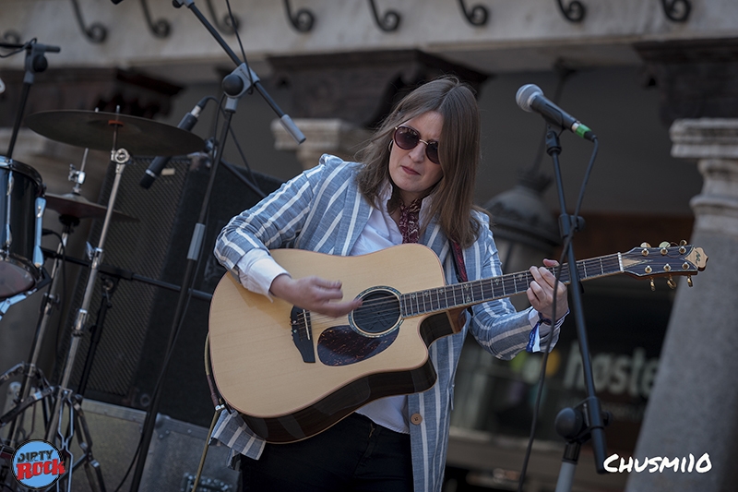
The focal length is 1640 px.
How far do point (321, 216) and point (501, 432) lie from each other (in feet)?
38.8

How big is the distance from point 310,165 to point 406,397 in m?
6.08

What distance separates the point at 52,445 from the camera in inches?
204

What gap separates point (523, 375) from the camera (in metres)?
16.1

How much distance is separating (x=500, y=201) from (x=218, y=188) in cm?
171

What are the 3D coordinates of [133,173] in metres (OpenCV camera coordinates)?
(-1.05, -0.32, 7.29)

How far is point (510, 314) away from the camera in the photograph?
4.50 m

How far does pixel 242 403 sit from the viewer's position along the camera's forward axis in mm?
4133

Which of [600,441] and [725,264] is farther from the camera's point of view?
[725,264]

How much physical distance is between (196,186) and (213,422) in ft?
7.66

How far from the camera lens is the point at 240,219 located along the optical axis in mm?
4387

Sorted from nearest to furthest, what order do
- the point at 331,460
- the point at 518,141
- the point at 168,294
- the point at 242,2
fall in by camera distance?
the point at 331,460 < the point at 168,294 < the point at 242,2 < the point at 518,141

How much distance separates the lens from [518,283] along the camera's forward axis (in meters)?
4.23

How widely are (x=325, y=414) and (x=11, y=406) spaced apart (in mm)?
3048

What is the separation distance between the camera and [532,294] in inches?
162

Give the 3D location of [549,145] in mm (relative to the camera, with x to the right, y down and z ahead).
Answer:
(458, -255, 4176)

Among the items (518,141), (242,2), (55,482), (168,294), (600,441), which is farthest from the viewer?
(518,141)

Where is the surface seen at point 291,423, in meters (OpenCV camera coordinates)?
(-0.19, 0.44, 4.06)

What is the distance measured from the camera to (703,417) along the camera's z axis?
23.6 ft

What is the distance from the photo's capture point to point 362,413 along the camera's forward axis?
4.13 meters

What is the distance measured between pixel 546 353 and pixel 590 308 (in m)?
12.1

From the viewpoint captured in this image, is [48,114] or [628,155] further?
[628,155]
